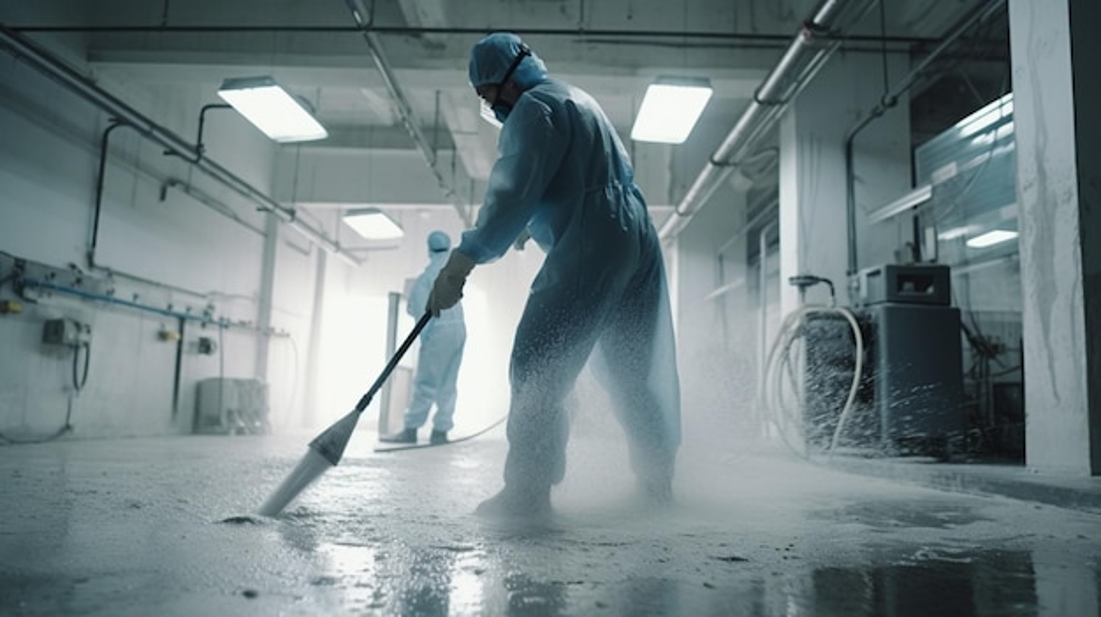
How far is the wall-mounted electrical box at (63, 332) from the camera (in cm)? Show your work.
Edges: (42, 330), (91, 334)
Actual size ≈ 29.8 cm
Size in pixels = √((91 - 42)² + (334 - 330)²) = 49 px
Focal length ≈ 690 px
Depth = focal length · actual size / size in pixels = 690 · 29.8 / 49 = 419.6 cm
